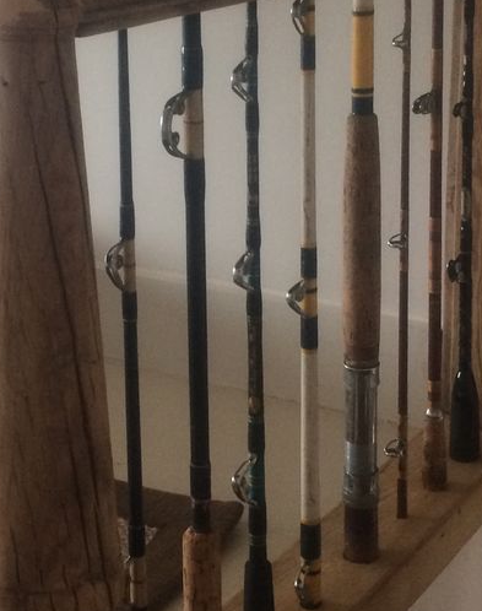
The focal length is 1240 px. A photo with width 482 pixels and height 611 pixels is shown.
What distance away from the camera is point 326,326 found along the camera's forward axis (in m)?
2.03

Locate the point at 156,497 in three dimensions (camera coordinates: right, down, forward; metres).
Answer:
(-0.12, 0.27, 1.79)

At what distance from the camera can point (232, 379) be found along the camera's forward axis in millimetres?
2188

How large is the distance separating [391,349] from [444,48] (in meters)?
0.50

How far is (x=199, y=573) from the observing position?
3.86 feet

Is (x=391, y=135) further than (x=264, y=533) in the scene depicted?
Yes

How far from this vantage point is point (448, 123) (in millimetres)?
1754

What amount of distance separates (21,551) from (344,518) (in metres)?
0.70

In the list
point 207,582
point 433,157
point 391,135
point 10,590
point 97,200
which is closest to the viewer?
point 10,590

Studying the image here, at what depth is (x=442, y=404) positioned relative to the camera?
1.72 meters

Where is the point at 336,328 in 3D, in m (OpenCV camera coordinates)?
(0.16, 0.04, 2.02)

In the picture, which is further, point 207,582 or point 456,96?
point 456,96

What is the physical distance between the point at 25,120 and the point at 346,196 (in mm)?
586

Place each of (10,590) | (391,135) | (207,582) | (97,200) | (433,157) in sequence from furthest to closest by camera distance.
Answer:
(97,200), (391,135), (433,157), (207,582), (10,590)

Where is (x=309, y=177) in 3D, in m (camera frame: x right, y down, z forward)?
(0.07, -0.13, 1.26)

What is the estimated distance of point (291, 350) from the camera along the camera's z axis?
6.86 feet

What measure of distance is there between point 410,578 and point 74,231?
0.82 metres

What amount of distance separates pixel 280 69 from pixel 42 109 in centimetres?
114

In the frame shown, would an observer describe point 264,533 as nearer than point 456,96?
Yes

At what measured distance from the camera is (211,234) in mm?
2092

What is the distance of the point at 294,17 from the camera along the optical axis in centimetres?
120

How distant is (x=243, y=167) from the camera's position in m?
1.99

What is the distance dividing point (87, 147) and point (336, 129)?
1.65 feet
